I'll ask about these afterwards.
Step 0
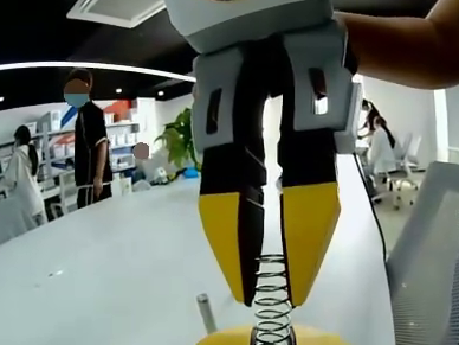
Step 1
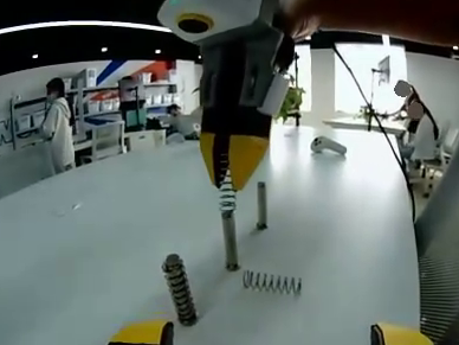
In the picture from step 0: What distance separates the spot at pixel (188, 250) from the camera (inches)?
18.1
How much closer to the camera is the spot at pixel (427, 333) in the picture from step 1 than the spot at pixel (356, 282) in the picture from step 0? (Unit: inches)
6.1
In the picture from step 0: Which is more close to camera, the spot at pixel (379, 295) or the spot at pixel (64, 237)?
spot at pixel (379, 295)
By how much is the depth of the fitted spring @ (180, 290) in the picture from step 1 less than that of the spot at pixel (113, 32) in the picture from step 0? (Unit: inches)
120.7
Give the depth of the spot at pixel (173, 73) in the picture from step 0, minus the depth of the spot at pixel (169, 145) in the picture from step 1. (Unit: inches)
165.9
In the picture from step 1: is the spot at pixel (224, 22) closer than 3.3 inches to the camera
no
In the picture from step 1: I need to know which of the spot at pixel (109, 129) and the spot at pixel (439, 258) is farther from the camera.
spot at pixel (109, 129)
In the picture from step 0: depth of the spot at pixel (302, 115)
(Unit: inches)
3.9
